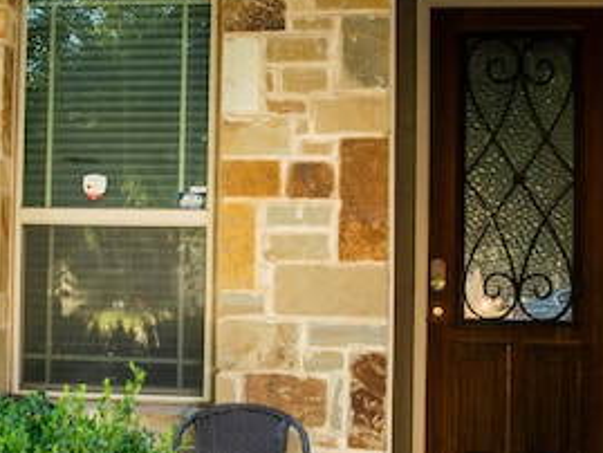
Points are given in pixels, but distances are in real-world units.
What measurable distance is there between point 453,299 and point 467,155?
25.4 inches

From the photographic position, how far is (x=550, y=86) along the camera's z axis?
3982 millimetres

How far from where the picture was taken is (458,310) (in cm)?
397

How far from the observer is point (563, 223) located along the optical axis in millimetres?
3954

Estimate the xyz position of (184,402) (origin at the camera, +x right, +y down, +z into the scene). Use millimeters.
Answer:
(-432, 649, 3229)

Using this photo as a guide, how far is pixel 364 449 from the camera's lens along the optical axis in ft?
10.1

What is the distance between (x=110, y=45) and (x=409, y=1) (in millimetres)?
1399

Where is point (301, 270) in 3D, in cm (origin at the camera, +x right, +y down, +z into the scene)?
(0, 16, 312)

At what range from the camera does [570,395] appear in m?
3.93

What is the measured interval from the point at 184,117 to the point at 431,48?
129 centimetres

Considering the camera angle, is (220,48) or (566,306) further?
(566,306)

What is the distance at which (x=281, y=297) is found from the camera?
123 inches

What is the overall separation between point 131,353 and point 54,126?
92 cm

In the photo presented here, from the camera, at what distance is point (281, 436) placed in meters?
3.01

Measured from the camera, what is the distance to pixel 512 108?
13.1 ft

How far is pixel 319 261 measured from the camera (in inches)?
123

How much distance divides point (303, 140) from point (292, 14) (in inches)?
17.9

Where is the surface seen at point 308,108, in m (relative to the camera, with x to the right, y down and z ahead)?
(0.02, -0.42, 3.14)

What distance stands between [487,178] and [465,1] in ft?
2.61

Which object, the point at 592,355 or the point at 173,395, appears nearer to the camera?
the point at 173,395

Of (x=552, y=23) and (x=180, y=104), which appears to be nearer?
(x=180, y=104)
